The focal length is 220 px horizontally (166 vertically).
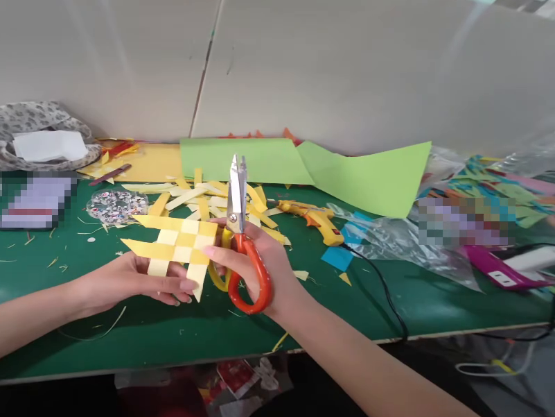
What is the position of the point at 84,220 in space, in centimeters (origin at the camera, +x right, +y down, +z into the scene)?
(-28.1, 2.5, 25.3)

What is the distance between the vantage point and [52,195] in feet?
0.82

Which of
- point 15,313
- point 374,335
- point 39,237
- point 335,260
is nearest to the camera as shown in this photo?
point 15,313

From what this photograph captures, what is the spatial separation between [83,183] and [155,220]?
10.29 inches

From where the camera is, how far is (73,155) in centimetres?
30.9

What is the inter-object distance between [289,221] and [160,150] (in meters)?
0.36

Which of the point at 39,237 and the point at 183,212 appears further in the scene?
the point at 183,212

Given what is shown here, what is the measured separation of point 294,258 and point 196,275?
0.20 metres

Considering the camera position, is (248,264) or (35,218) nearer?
(248,264)

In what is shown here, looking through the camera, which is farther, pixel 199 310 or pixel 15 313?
pixel 199 310

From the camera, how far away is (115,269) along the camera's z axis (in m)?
0.17

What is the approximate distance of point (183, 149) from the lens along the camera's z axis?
0.51m

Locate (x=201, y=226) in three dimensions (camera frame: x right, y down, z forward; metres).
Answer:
(-0.074, 0.025, 0.216)

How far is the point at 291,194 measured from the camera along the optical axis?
0.52 meters

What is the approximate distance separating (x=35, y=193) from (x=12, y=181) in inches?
1.98

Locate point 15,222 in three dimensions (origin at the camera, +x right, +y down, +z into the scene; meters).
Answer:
(-0.358, 0.028, 0.196)

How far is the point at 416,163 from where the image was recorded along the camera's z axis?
58.1 centimetres

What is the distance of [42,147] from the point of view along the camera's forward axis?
0.27 metres

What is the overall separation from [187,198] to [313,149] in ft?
1.35

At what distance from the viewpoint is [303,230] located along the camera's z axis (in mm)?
439

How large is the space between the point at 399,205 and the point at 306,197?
0.17 m

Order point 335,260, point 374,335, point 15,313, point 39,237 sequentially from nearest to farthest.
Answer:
point 15,313 → point 39,237 → point 374,335 → point 335,260

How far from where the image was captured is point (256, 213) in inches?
16.45
